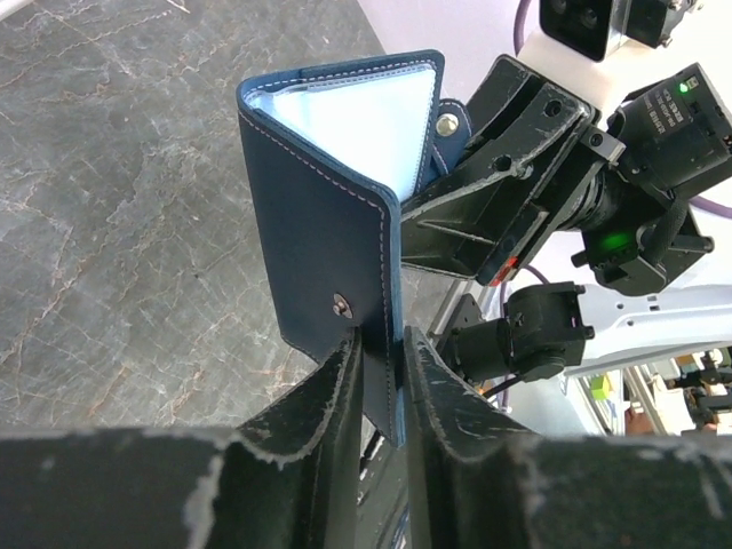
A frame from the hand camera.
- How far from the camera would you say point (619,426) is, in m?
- 1.015 metres.
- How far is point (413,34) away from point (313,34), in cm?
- 20.9 centimetres.
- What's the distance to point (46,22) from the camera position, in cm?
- 30.6 centimetres.
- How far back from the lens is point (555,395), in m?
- 0.782 metres.
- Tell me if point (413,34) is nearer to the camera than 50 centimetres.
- No.
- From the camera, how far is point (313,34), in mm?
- 555 millimetres.
